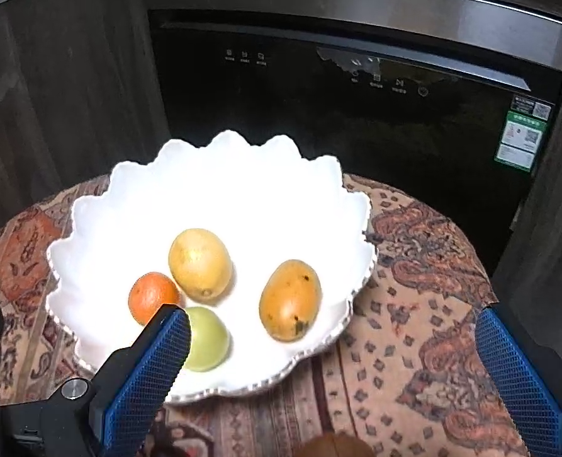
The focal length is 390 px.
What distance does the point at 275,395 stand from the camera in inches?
11.01

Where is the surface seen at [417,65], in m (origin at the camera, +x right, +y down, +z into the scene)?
(0.145, -0.175, 0.373)

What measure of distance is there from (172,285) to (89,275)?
3.60 inches

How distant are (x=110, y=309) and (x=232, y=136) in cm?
21.9

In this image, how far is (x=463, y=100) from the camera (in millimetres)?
367

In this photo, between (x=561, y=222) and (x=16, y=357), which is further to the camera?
(x=561, y=222)

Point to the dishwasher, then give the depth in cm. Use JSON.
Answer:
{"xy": [359, 92], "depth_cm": 43.6}

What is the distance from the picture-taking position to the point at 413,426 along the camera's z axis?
0.25 m

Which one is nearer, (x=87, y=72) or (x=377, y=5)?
(x=377, y=5)

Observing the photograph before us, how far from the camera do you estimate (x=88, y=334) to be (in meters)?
0.27

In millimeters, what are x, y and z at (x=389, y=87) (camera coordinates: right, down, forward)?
(122, -161, 409)

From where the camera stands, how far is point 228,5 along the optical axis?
17.76 inches

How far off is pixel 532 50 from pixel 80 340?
46.9 centimetres

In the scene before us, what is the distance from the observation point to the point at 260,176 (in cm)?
40.0

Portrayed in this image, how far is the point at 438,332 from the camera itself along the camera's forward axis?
29.9 centimetres

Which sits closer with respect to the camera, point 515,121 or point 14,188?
point 515,121

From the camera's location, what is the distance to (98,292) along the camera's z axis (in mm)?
326

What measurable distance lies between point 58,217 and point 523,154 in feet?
1.86
